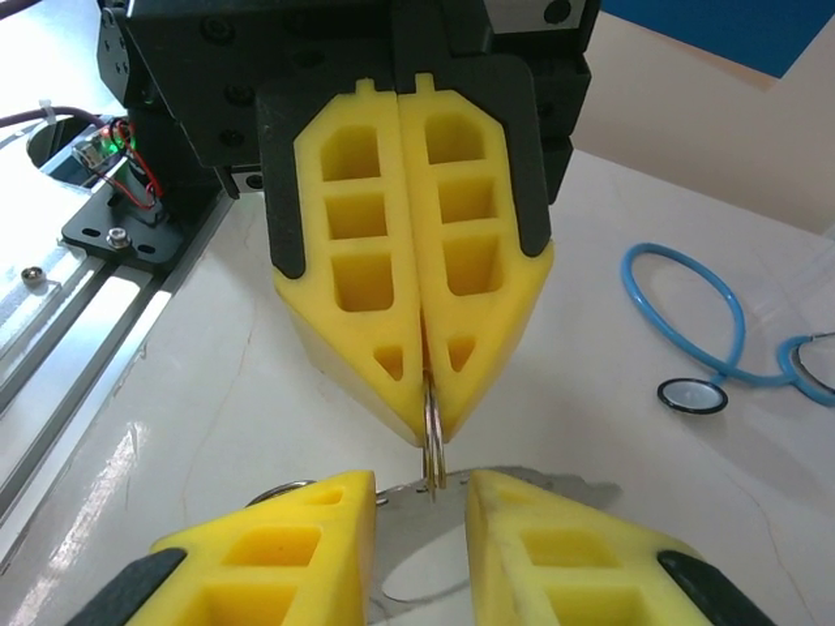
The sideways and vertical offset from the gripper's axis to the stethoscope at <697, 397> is 199 mm right and 146 mm down.
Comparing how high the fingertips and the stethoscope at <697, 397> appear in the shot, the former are lower.
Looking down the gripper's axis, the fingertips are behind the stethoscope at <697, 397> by 232 mm.
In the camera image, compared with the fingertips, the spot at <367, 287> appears higher.
